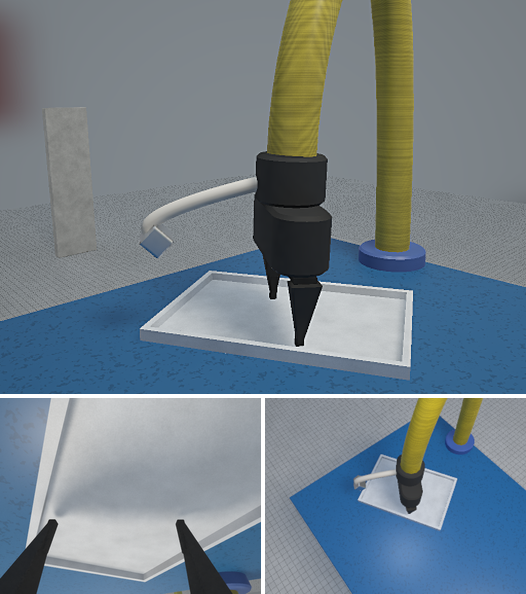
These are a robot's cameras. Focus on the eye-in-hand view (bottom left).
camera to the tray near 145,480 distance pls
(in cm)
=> That's 10.9 cm.
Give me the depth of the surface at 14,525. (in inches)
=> Roughly 5.9 in from the viewpoint.
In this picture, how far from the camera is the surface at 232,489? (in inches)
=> About 4.6 in from the camera.
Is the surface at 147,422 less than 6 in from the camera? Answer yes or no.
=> Yes.
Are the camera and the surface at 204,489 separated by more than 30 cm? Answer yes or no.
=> No.
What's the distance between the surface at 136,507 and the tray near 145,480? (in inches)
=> Around 1.2 in.
